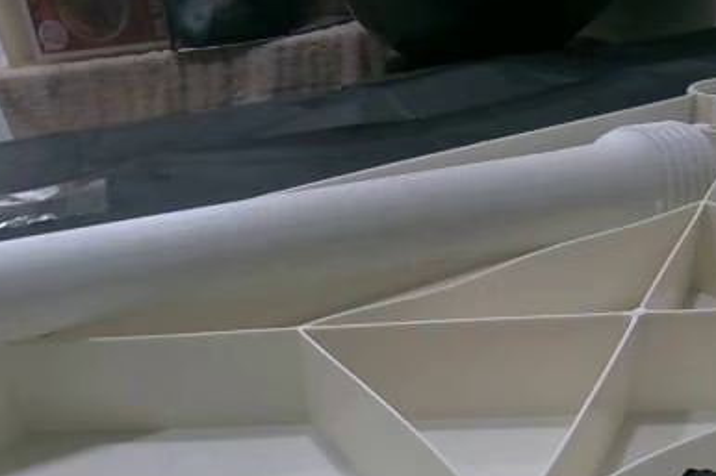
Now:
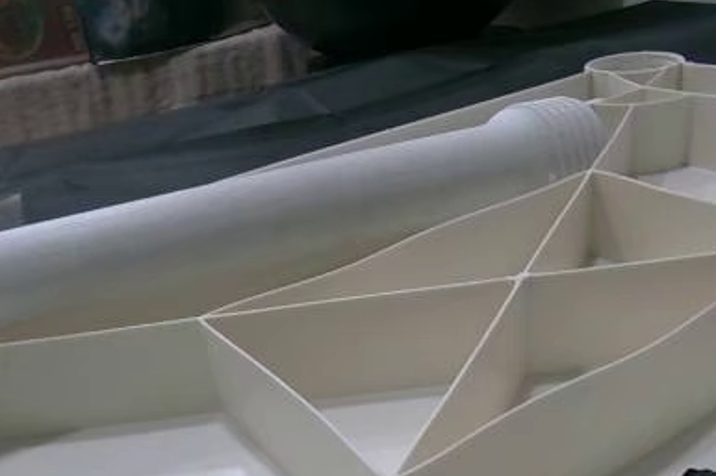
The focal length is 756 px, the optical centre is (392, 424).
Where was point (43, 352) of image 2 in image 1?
[136, 350]
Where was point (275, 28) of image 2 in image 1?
[355, 25]
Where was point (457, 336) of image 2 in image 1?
[563, 368]
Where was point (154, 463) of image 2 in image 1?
[238, 473]
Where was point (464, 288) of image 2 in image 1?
[577, 319]
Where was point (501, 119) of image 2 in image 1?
[610, 141]
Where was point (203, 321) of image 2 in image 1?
[302, 331]
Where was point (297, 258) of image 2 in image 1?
[394, 270]
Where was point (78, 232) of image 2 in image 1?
[181, 229]
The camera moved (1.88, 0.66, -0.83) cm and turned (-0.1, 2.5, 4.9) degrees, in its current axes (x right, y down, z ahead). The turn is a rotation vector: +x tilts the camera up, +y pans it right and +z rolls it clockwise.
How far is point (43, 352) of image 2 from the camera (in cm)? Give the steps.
Same point in image 1: (136, 350)
Lens distortion: small
With the camera's turn undone = (136, 350) rotated by (0.1, -2.5, -4.9) degrees = (93, 371)
Parallax in x = 93 - 43 = 50 px
Pixels from centre = 93 - 392 = -299 px
Depth = (focal length * move right - pixels from centre * move ahead) / parallax = (756 * 1.88 - (-299) * (-0.83)) / 50 = (1421.28 - 248.17) / 50 = 1173.11 / 50 = 23.5 cm
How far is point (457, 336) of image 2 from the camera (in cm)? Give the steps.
Same point in image 1: (563, 368)
Lens distortion: small
With the camera's turn undone = (563, 368) rotated by (0.1, -2.5, -4.9) degrees = (523, 354)
Parallax in x = 523 - 457 = 66 px
Pixels from centre = 523 - 392 = 131 px
Depth = (focal length * move right - pixels from centre * move ahead) / parallax = (756 * 1.88 - 131 * (-0.83)) / 66 = (1421.28 - (-108.73)) / 66 = 1530.01 / 66 = 23.2 cm
